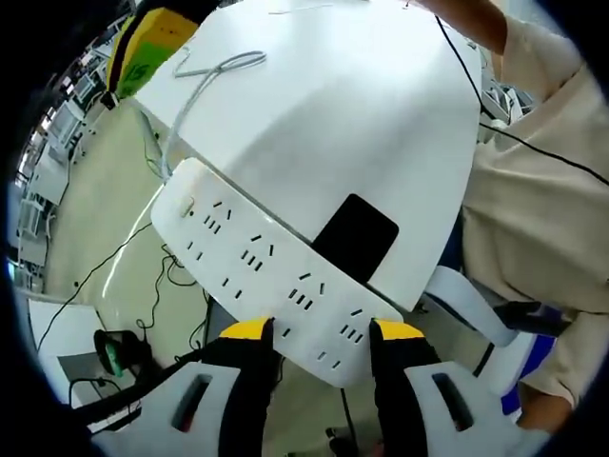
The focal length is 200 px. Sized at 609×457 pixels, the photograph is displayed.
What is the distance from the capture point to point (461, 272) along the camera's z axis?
11.63 inches

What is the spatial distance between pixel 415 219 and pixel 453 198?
0.058 metres

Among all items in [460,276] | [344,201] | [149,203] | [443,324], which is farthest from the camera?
[149,203]

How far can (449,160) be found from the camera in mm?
178

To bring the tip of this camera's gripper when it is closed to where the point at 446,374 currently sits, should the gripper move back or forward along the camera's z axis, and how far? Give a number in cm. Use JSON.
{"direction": "back", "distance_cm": 7.9}

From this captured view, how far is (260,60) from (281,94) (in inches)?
4.43

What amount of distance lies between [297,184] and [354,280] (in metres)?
0.086

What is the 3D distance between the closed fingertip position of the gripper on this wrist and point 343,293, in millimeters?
21

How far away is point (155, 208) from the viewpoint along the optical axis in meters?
0.136

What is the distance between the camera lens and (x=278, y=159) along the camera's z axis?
0.537 feet

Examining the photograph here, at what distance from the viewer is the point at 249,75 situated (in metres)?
0.199

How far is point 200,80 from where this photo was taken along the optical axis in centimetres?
19.8

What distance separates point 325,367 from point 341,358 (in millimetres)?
12

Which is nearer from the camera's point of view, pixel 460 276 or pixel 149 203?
pixel 460 276

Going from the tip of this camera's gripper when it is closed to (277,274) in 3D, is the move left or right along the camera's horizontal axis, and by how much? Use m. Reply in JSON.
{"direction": "left", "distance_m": 0.024}

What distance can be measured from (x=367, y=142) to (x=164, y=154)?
0.696 ft

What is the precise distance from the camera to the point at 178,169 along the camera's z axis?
0.143m

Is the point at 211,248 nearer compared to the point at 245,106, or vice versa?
the point at 211,248

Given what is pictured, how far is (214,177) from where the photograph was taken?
14.2 cm

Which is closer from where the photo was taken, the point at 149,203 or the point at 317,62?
the point at 317,62

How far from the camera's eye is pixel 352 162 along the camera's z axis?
16.7cm

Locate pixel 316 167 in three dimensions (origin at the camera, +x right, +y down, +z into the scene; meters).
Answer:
(-0.001, -0.051, 0.163)

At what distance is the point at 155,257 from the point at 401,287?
1.188 meters

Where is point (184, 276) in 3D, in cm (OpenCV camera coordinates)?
(-67.4, 24.3, 82.1)

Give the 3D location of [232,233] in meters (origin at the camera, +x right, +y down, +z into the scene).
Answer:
(-0.060, 0.004, 0.133)

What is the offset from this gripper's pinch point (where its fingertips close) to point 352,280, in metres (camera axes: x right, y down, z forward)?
(0.025, -0.016, 0.005)

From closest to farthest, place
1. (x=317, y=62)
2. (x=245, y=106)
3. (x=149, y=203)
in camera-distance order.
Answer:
(x=245, y=106) < (x=317, y=62) < (x=149, y=203)
